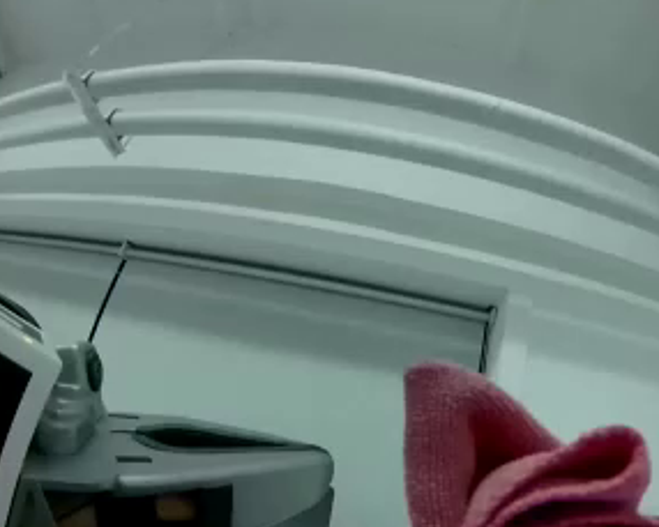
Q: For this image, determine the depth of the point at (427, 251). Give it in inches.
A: 51.1 in.
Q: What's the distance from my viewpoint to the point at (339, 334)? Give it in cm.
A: 141.6 cm.
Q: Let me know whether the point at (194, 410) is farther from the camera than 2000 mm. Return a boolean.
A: False
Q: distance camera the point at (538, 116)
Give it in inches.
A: 33.2 in.
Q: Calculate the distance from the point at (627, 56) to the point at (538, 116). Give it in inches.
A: 40.5 in.
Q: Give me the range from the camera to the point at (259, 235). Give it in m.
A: 1.470 m.
